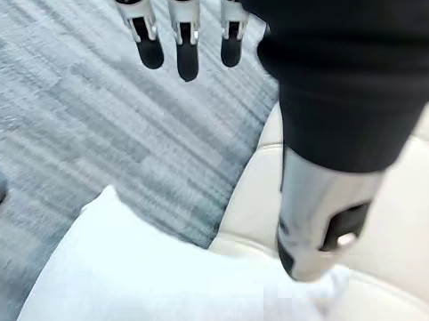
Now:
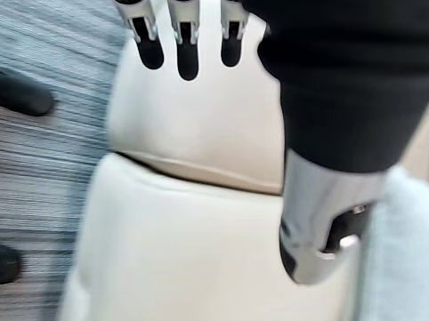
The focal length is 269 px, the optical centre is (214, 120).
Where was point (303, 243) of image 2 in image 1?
on the gripper
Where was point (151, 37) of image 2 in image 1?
on the gripper
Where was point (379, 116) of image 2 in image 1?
on the gripper
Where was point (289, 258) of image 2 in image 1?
on the gripper
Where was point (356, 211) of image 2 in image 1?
on the gripper
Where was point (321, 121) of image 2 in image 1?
on the gripper
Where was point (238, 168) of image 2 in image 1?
out of view
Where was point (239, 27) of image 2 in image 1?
on the gripper
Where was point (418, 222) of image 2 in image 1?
out of view
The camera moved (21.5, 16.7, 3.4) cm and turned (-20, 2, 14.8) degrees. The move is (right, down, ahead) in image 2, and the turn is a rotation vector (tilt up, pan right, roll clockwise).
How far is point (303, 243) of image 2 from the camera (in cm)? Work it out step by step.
Match in image 1: it moves with the camera, so can't triangulate
Depth by eye: about 8.4 cm
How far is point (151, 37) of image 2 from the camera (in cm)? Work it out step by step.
Match in image 1: it moves with the camera, so can't triangulate
Depth by eye: about 16.0 cm
